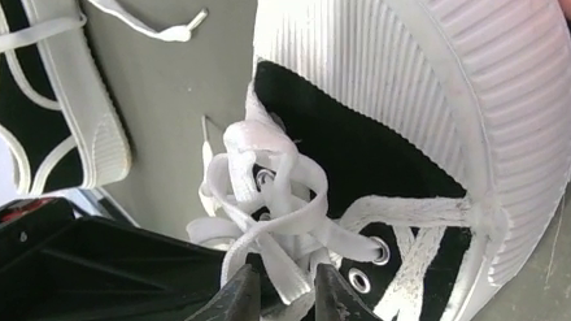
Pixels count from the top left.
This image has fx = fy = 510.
To group a napkin with the shoe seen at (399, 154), which side of the photo, right or left, should it be placed on?

Right.

Of two statements, 'the shoe is left of the centre' and 'the shoe is right of the centre', which is false, the second or the first?

The first.

